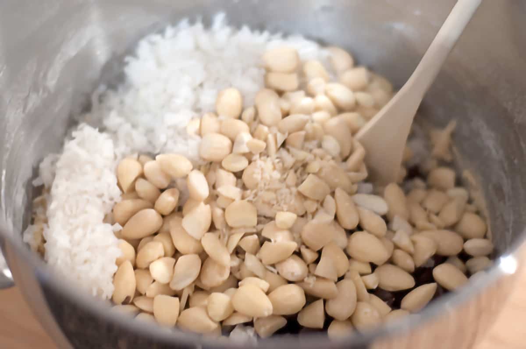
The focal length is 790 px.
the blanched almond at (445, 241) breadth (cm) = 1.3
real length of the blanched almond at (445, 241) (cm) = 2.1
